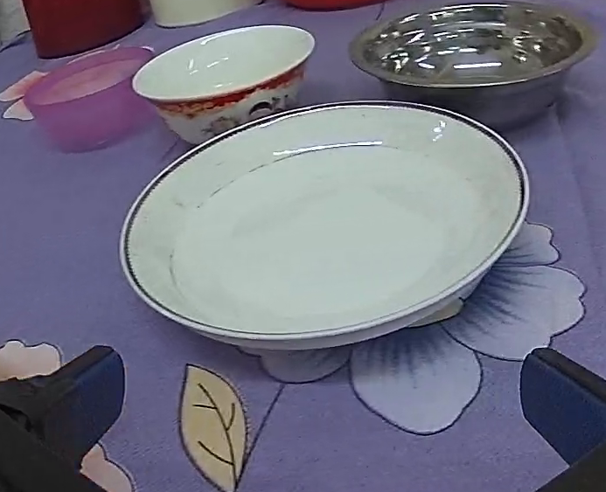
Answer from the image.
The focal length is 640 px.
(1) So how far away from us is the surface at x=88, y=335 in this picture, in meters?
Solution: Approximately 0.277 m
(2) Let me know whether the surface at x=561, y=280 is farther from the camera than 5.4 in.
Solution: Yep
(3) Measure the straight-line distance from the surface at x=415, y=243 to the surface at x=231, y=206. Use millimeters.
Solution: Approximately 96 mm
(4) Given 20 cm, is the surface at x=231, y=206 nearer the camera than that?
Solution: Nope
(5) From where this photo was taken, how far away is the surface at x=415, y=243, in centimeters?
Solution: Approximately 28.1 cm
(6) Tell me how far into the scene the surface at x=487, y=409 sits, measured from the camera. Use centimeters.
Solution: Approximately 20.7 cm
